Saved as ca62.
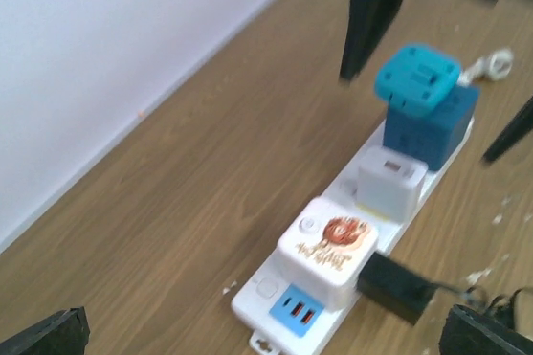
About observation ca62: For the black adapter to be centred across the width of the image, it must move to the left.
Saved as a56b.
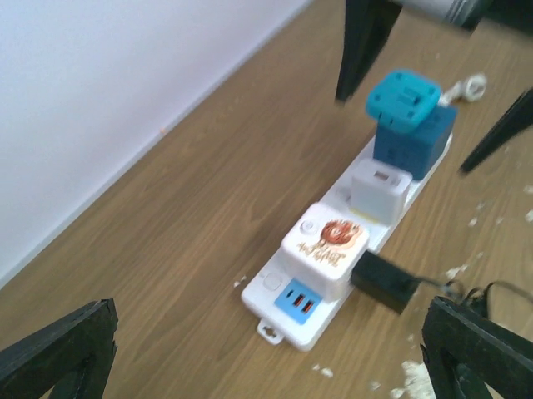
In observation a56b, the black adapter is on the right.
